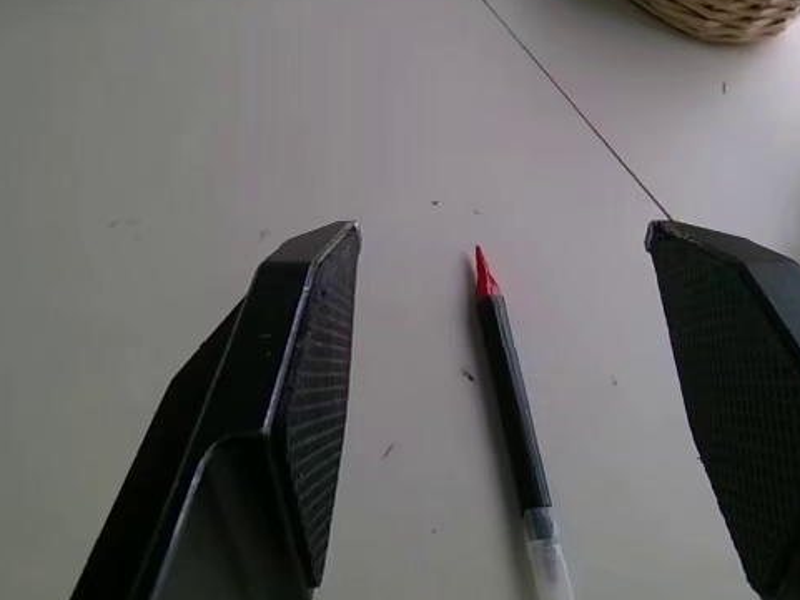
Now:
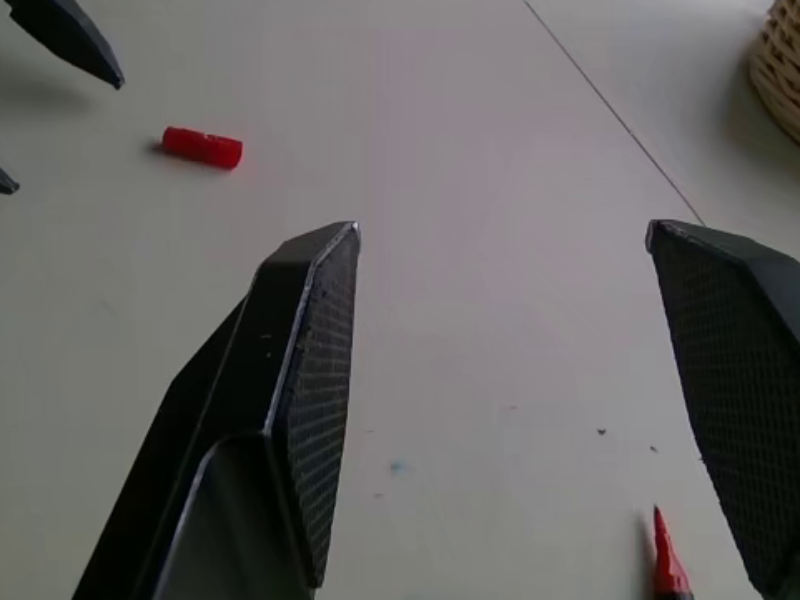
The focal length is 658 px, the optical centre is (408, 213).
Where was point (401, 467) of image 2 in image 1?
[270, 237]
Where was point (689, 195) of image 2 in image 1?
[512, 24]
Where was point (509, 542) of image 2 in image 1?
[365, 283]
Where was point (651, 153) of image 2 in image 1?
out of view
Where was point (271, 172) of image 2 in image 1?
[124, 10]
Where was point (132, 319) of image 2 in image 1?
[6, 137]
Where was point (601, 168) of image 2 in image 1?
[434, 3]
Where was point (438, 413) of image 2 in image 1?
[299, 196]
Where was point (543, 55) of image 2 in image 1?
out of view
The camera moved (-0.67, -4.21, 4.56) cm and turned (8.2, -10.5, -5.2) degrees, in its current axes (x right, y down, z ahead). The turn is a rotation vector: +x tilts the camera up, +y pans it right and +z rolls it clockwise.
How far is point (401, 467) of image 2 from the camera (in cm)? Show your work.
In image 1: (270, 237)
Lens distortion: small
Without the rotation = (270, 237) rotated by (-8.2, 10.5, 5.2) degrees = (386, 324)
Shift in y = 324 - 467 = -143 px
Pixels from centre = 324 - 213 = 111 px
Depth = (focal length * move down - pixels from centre * move ahead) / shift = (658 * (-4.21) - 111 * 4.56) / (-143) = (-2770.18 - 506.16) / (-143) = -3276.34 / (-143) = 22.9 cm
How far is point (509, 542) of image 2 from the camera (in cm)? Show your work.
In image 1: (365, 283)
Lens distortion: small
Without the rotation = (365, 283) rotated by (-8.2, 10.5, 5.2) degrees = (476, 382)
Shift in y = 382 - 542 = -160 px
Pixels from centre = 382 - 213 = 169 px
Depth = (focal length * move down - pixels from centre * move ahead) / shift = (658 * (-4.21) - 169 * 4.56) / (-160) = (-2770.18 - 770.64) / (-160) = -3540.82 / (-160) = 22.1 cm
